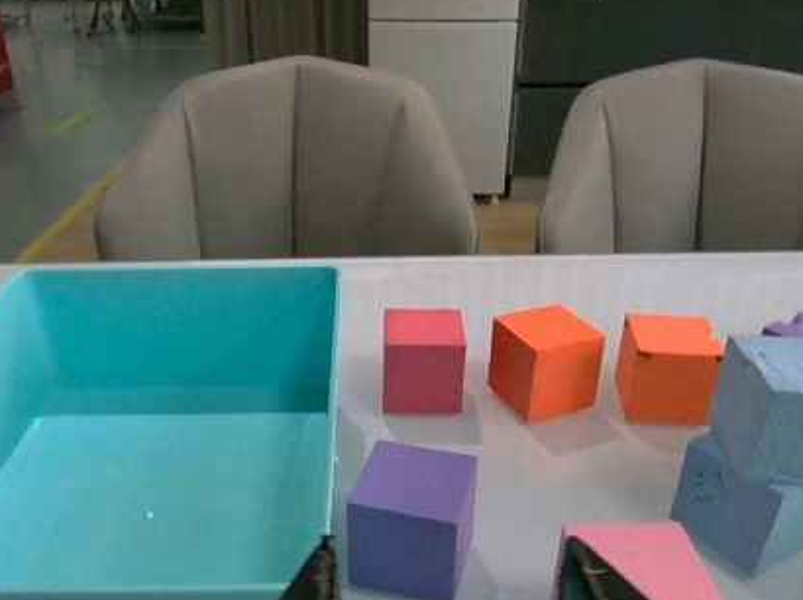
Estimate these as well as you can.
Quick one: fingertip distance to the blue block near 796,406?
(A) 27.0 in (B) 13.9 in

(B) 13.9 in

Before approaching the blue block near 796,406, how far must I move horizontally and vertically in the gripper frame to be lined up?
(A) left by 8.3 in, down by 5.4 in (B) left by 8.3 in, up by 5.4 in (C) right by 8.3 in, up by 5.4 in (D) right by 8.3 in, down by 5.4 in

(D) right by 8.3 in, down by 5.4 in

